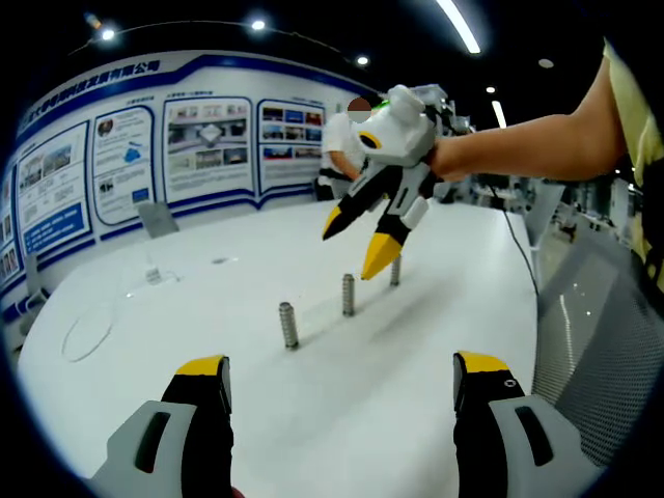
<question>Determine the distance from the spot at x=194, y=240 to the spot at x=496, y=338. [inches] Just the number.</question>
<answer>33.5</answer>
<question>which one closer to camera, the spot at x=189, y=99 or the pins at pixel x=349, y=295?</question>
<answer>pins at pixel x=349, y=295</answer>
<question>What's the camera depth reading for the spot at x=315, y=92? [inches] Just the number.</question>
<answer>88.9</answer>
